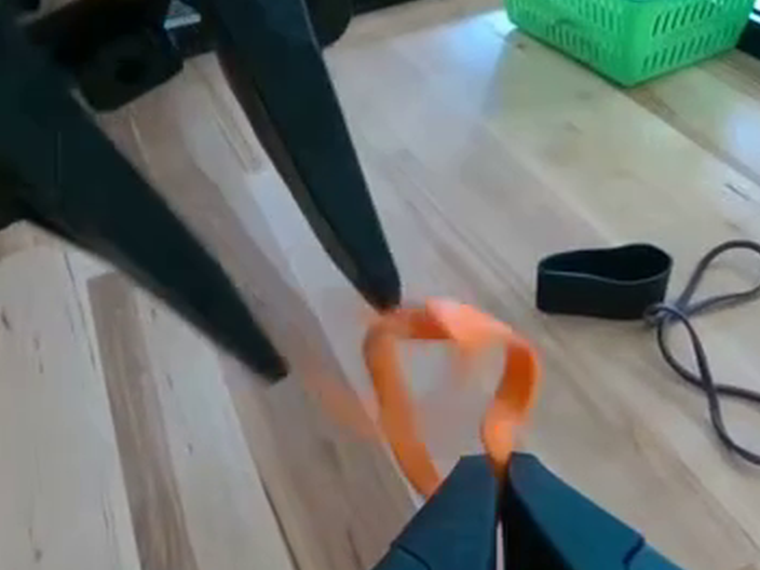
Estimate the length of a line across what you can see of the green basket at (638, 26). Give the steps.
Actual span ≈ 13.4 cm
Opposite edges: (525, 31), (741, 31)
Apparent span = 741 − 525 = 216 px
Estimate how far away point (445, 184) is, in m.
0.360
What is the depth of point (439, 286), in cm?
30.7
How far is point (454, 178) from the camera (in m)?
0.364
